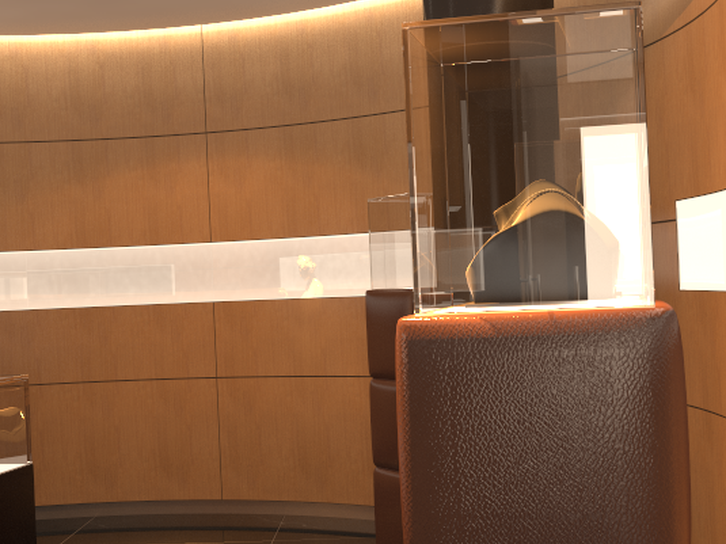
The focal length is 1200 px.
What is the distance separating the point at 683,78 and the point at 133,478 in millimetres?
4776

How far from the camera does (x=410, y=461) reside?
202 centimetres

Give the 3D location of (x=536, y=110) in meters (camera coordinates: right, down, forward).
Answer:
(0.29, -0.27, 2.01)

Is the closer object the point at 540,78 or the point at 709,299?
the point at 540,78

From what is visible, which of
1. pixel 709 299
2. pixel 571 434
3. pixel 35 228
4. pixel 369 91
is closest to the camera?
pixel 571 434

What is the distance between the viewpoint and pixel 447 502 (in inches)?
78.8

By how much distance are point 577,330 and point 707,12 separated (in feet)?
10.9

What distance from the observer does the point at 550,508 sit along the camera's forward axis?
1.96 m

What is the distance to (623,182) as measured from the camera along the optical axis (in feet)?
6.49

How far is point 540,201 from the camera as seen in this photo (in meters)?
2.01

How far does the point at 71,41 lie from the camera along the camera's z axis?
8.26 m

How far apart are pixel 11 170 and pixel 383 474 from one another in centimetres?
350

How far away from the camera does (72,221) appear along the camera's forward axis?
27.1ft

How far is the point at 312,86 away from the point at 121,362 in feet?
7.55

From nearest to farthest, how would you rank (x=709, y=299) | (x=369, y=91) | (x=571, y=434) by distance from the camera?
(x=571, y=434)
(x=709, y=299)
(x=369, y=91)

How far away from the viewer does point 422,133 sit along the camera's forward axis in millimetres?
2050

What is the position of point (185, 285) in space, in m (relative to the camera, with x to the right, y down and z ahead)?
(-1.21, 0.09, 8.21)

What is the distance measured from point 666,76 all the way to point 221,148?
354 cm

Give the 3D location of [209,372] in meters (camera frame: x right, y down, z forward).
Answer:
(-1.04, 0.68, 8.17)

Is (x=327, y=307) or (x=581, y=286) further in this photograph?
(x=327, y=307)

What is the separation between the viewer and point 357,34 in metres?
7.70

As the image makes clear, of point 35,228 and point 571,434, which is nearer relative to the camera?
point 571,434

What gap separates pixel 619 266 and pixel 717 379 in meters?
3.23
